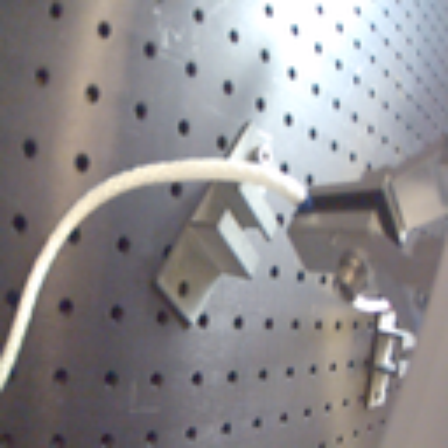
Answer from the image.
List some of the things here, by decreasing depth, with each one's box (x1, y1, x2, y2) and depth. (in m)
gray metal bracket: [368, 312, 416, 410], 0.324 m
gray metal bracket: [158, 126, 276, 322], 0.177 m

